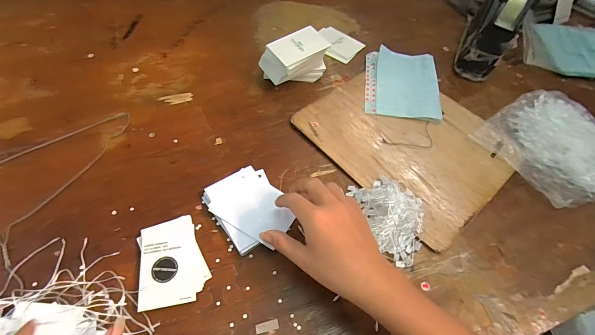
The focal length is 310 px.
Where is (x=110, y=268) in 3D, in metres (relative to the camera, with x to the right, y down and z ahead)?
(-0.223, 0.120, 0.362)

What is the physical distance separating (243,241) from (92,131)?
0.992 ft

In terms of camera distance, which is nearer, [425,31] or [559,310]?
[559,310]

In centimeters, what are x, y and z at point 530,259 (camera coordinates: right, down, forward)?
(29.1, 11.5, 39.2)

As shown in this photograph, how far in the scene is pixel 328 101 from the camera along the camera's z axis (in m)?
0.521

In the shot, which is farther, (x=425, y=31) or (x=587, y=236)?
(x=425, y=31)

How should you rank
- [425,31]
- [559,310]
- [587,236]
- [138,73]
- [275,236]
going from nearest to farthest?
[275,236]
[559,310]
[587,236]
[138,73]
[425,31]

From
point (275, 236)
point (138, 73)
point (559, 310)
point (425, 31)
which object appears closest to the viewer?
point (275, 236)

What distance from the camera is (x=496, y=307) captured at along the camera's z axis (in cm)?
36.2

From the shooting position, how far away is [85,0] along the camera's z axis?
63.6 centimetres

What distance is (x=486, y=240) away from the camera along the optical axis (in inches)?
15.90

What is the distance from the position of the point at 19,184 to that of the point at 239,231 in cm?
31.9

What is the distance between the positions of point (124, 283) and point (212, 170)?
17.6 cm

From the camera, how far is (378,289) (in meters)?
0.279

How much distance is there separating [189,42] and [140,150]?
26.1 centimetres

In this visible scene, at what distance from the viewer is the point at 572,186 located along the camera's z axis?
1.457ft

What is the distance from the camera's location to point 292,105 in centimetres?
51.4

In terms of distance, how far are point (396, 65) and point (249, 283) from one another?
1.470ft

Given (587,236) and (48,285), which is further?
(587,236)

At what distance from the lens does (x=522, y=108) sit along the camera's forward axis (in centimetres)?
50.6

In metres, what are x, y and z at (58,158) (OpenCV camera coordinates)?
(-0.344, -0.013, 0.436)

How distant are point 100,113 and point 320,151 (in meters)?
0.356

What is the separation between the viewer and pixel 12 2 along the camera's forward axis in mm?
616
